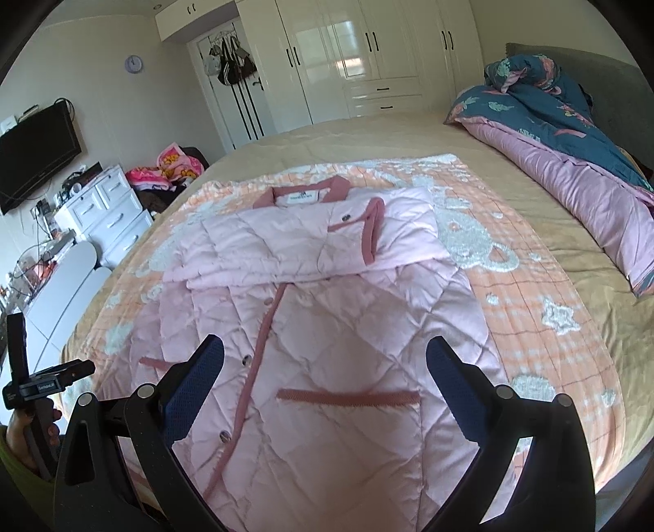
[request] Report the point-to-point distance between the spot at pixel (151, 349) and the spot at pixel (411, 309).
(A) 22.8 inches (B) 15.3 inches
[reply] (B)
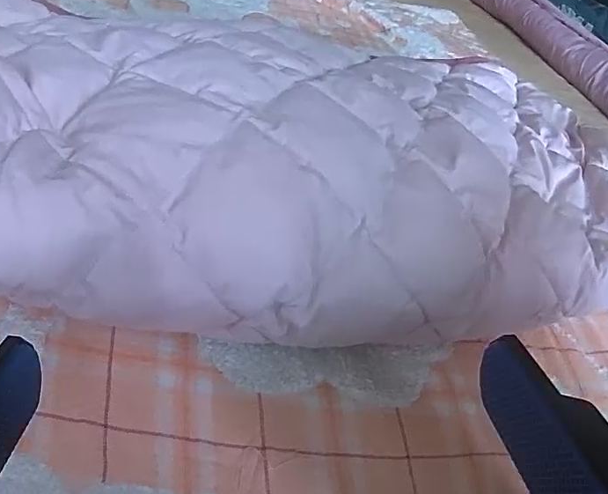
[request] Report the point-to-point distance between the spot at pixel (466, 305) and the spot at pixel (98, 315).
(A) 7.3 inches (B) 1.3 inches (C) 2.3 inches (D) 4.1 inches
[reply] (A)
